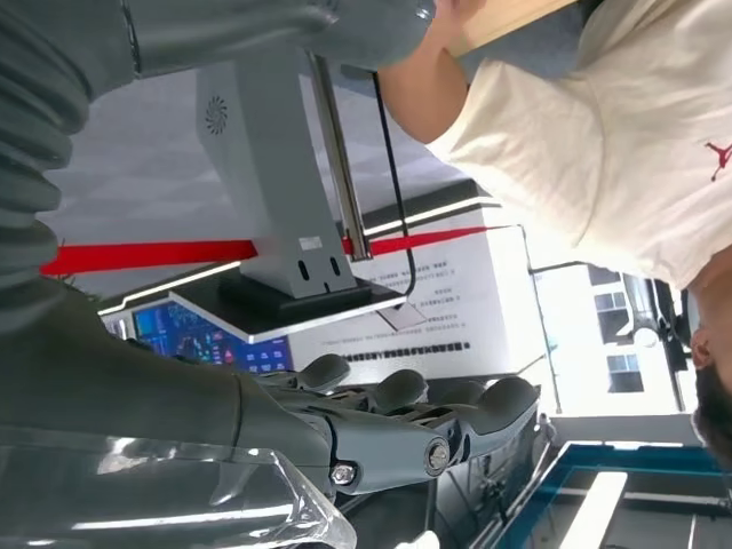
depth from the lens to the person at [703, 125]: 56.1 cm.
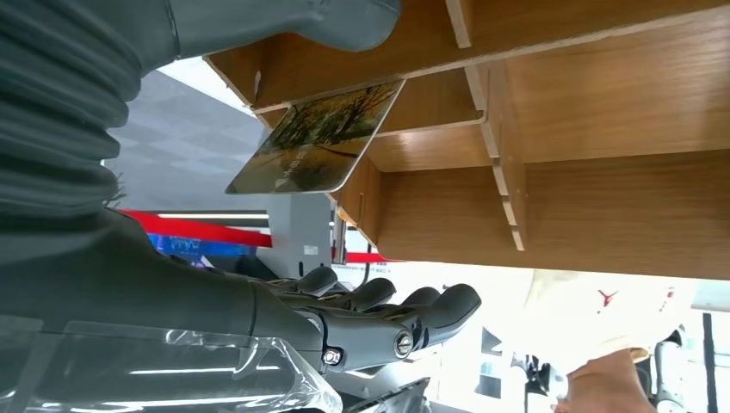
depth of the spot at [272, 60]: 17.2 cm.
